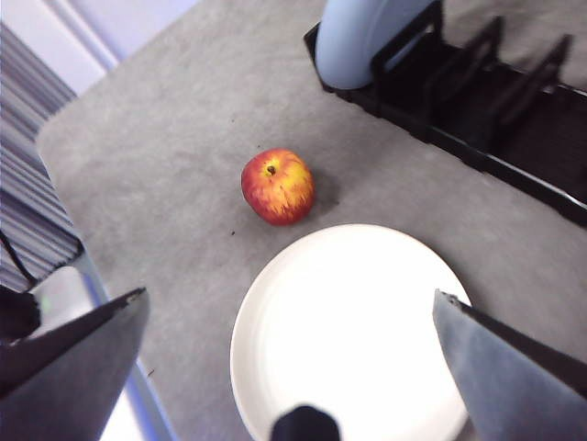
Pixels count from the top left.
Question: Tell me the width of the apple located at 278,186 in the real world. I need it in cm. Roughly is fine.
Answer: 8 centimetres.

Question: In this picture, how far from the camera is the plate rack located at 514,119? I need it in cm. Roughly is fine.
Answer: 38 centimetres.

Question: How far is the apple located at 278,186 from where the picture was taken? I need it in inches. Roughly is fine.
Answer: 15 inches.

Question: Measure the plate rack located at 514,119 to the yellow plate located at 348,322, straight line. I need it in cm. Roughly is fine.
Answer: 24 centimetres.

